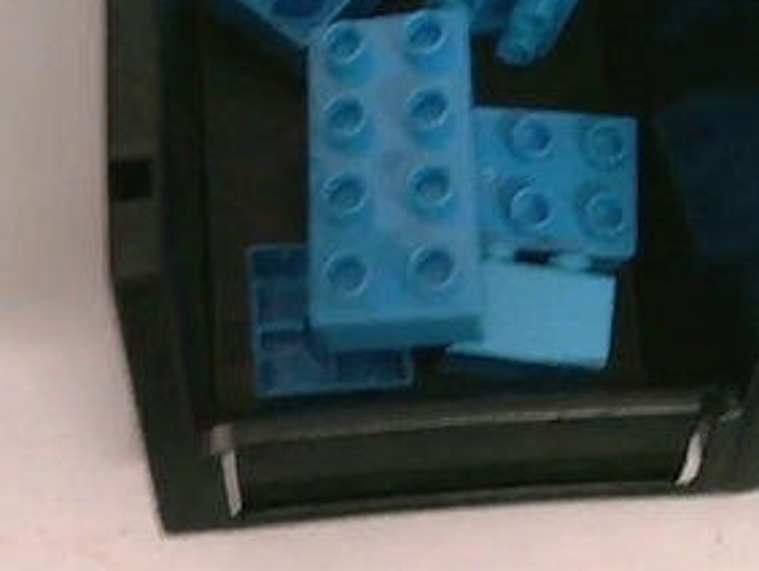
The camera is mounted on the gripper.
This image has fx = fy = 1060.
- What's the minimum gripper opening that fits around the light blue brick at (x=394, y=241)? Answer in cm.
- 3.1 centimeters
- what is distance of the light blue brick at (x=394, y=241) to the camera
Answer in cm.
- 19.8 centimeters
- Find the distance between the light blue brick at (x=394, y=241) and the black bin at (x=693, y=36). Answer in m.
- 0.073 meters
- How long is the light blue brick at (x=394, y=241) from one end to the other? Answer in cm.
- 6.5 centimeters
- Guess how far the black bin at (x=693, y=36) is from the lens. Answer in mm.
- 207 millimeters
